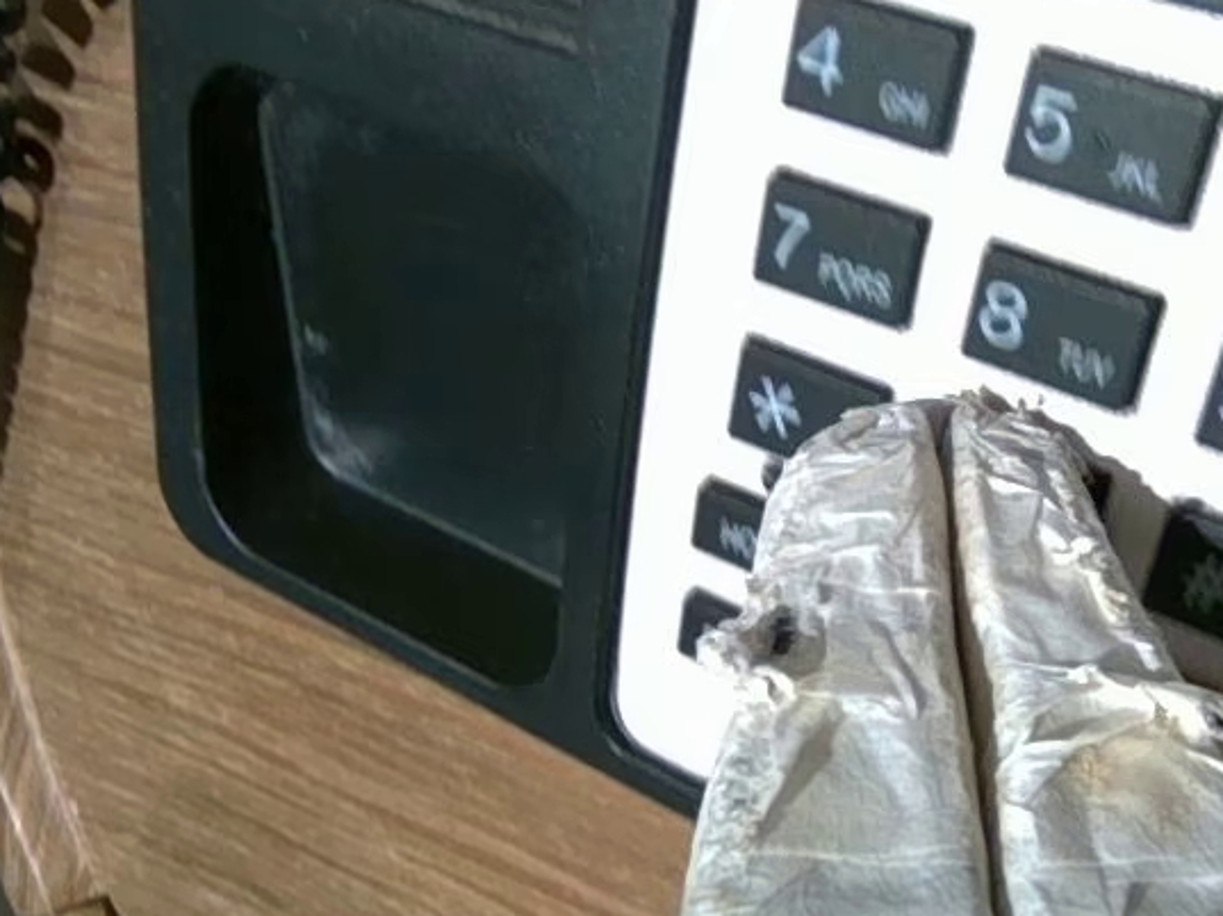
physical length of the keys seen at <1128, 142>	14 millimetres
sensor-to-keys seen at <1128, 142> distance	103 millimetres
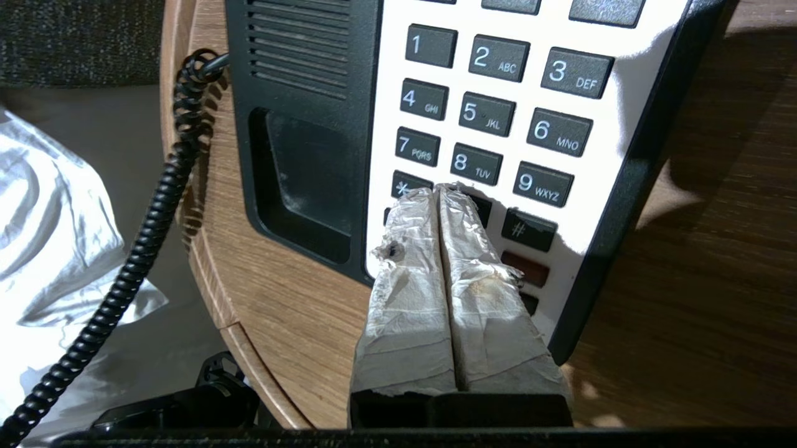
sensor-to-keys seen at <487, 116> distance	108 millimetres
